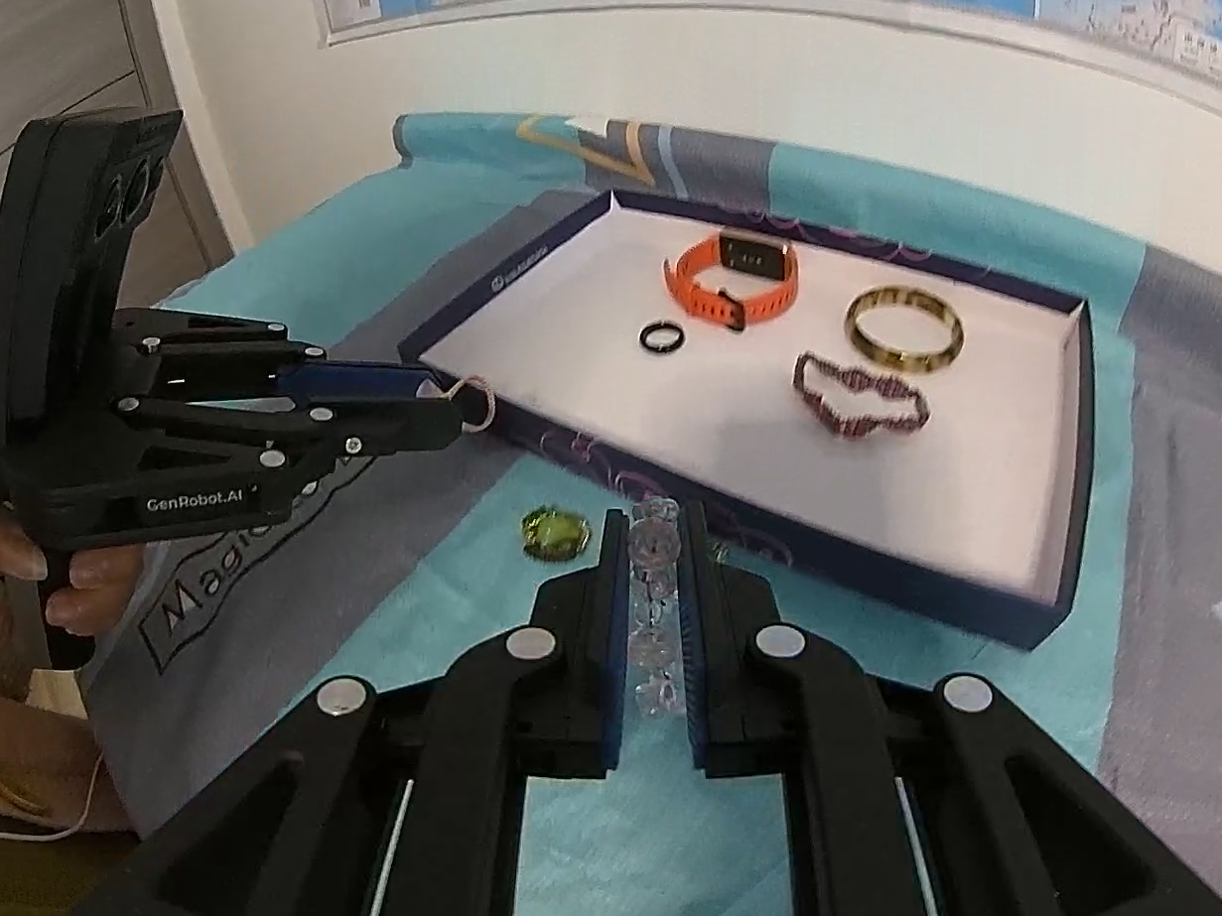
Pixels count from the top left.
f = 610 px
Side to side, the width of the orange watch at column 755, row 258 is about 2.8 inches.
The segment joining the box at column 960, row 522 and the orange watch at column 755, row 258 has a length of 7.2 inches.
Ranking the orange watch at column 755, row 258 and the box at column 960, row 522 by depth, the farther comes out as the orange watch.
